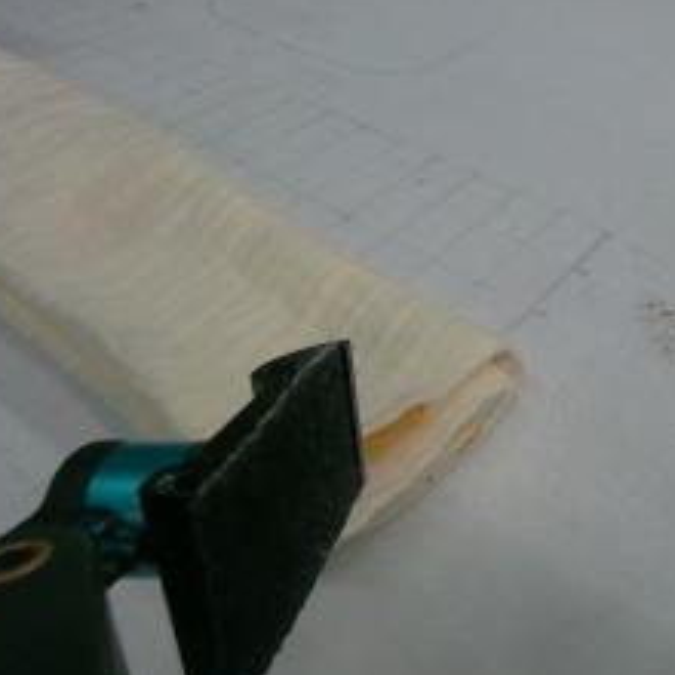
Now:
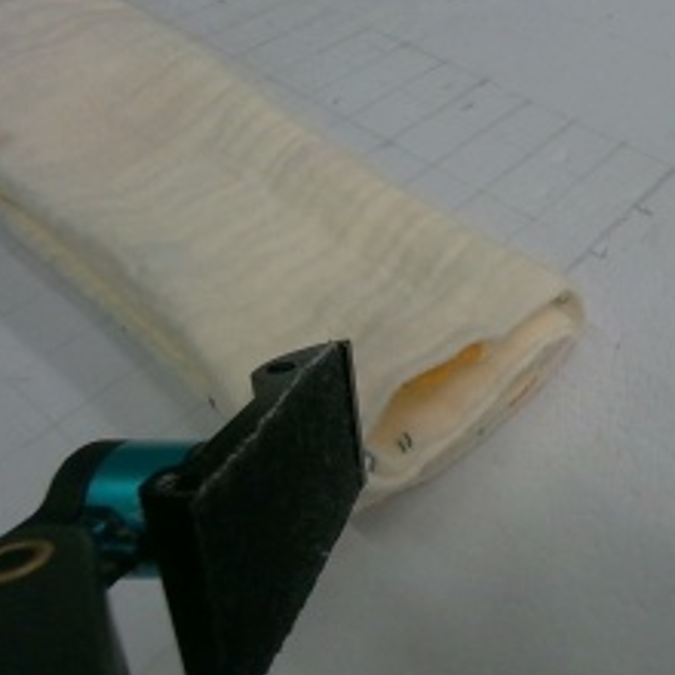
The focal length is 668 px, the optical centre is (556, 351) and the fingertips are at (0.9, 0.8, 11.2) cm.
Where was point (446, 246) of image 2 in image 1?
[393, 318]
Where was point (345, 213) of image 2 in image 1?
[304, 290]
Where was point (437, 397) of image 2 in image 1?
[384, 453]
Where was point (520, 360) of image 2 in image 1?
[460, 415]
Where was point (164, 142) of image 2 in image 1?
[143, 230]
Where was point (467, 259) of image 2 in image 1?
[412, 328]
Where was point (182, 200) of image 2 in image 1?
[156, 279]
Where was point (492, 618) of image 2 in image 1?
[443, 647]
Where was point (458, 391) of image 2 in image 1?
[403, 446]
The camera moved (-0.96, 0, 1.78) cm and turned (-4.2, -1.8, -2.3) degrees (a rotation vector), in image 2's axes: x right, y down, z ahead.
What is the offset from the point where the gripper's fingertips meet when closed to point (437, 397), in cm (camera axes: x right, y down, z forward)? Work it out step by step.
Same point in image 1: (384, 453)
Lens distortion: small
Corrected for the turn = (384, 453) rotated by (4.2, 1.8, 2.3) degrees = (405, 396)
Parallax in x = 405 − 437 = -32 px
Pixels from centre = 405 − 556 = -151 px
Depth = (focal length × move right − pixels from centre × move ahead) / parallax = (668 × (-0.96) − (-151) × 1.78) / (-32) = (-641.28 − (-268.78)) / (-32) = -372.5 / (-32) = 11.6 cm
Right of the camera = (x − centre x) × depth / focal length = (437 − 556) × 11.6 / 668 = -2.1 cm
Down from the camera = (y − centre y) × depth / focal length = (397 − 351) × 11.6 / 668 = 0.8 cm
From the fingertips = (right, down, depth) − fingertips = (-2.1, 0.8, 11.6) − (0.9, 0.8, 11.2) = (-3.0, 0.0, 0.4) cm
Would closing now pinch that exact spot? maybe
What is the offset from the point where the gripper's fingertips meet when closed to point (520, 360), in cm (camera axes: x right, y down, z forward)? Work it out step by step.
Same point in image 1: (460, 415)
Lens distortion: small
Corrected for the turn = (460, 415) rotated by (4.2, 1.8, 2.3) degrees = (480, 362)
Parallax in x = 480 − 520 = -40 px
Pixels from centre = 480 − 556 = -76 px
Depth = (focal length × move right − pixels from centre × move ahead) / parallax = (668 × (-0.96) − (-76) × 1.78) / (-40) = (-641.28 − (-135.28)) / (-40) = -506 / (-40) = 12.7 cm
Right of the camera = (x − centre x) × depth / focal length = (520 − 556) × 12.7 / 668 = -0.7 cm
Down from the camera = (y − centre y) × depth / focal length = (360 − 351) × 12.7 / 668 = 0.2 cm
From the fingertips = (right, down, depth) − fingertips = (-0.7, 0.2, 12.7) − (0.9, 0.8, 11.2) = (-1.6, -0.6, 1.5) cm
Would closing now pinch that exact spot? no
